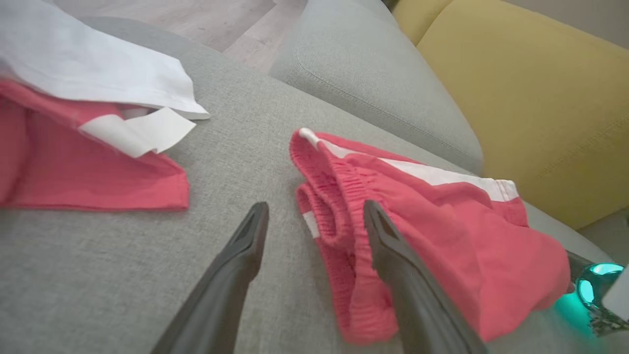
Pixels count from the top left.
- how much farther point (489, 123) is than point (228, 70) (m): 0.416
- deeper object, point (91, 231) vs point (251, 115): point (251, 115)
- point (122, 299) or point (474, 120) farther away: point (474, 120)
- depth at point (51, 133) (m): 0.117
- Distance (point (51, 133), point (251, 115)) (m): 0.136
